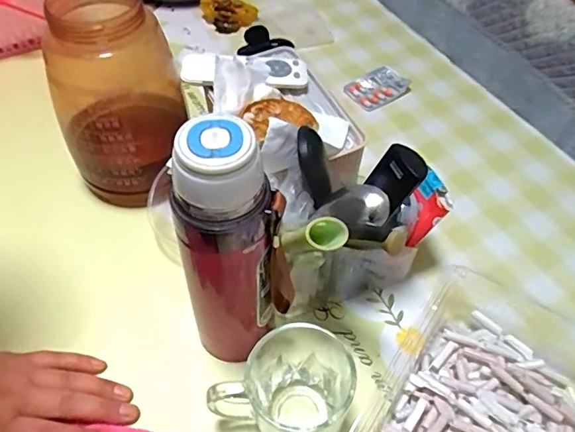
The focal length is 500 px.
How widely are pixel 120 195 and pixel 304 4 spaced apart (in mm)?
472

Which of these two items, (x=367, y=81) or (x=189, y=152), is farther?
(x=367, y=81)

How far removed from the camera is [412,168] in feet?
1.20

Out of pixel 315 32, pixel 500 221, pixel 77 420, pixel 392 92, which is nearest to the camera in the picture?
pixel 77 420

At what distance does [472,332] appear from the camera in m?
0.44

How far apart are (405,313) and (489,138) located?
11.72 inches

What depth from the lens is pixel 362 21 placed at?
810 mm

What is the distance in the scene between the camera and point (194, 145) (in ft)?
0.88

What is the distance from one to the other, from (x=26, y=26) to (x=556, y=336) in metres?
0.73

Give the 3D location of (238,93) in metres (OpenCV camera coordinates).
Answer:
(-0.047, -0.116, 0.473)

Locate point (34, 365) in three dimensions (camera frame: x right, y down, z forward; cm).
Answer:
(-20.4, 12.0, 40.2)

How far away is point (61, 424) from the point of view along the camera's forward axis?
0.37m

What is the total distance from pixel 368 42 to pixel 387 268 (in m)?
0.36

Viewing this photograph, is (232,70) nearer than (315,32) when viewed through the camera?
Yes

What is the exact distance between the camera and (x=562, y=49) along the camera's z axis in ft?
3.33

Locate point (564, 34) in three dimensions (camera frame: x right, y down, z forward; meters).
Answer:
(0.571, -0.373, 1.030)

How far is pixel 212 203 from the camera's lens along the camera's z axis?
27.7 cm

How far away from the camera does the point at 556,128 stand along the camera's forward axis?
1030mm

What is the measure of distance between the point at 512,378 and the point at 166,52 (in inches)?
16.33

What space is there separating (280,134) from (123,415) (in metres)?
0.25

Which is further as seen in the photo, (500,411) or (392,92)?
(392,92)

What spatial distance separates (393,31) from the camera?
746 mm

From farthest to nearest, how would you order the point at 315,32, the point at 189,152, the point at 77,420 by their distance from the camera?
the point at 315,32 → the point at 77,420 → the point at 189,152
